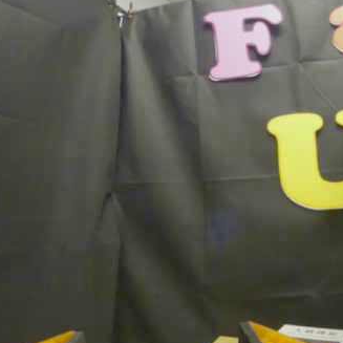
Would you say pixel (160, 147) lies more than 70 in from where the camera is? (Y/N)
N
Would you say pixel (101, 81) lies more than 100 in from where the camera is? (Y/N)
N
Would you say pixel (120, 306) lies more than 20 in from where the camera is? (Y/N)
Y
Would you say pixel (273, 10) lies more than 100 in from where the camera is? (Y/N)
N
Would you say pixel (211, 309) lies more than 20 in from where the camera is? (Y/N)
Y
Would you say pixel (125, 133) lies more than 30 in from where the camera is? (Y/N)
Y
